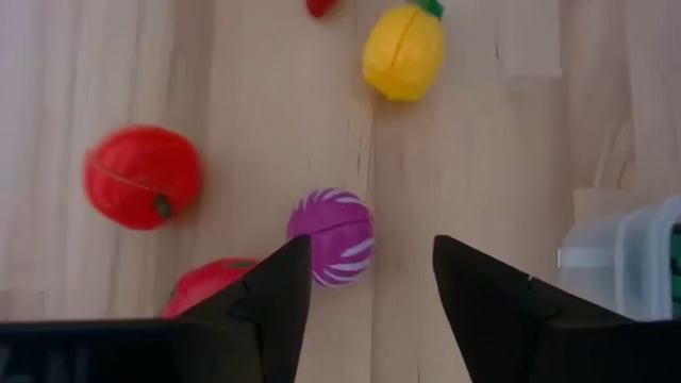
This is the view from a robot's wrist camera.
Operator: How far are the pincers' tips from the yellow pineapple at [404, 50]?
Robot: 5.2 in
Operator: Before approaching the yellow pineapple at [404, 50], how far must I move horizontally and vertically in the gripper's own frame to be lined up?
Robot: 1.0 in right; 2.6 in up
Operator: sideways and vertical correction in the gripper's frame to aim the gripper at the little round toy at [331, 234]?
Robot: 0.6 in left; 1.0 in down
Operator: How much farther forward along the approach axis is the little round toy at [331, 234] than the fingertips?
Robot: 2.6 in
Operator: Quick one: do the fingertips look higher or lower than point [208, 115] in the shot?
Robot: lower
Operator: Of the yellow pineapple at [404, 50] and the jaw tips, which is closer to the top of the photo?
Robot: the yellow pineapple at [404, 50]
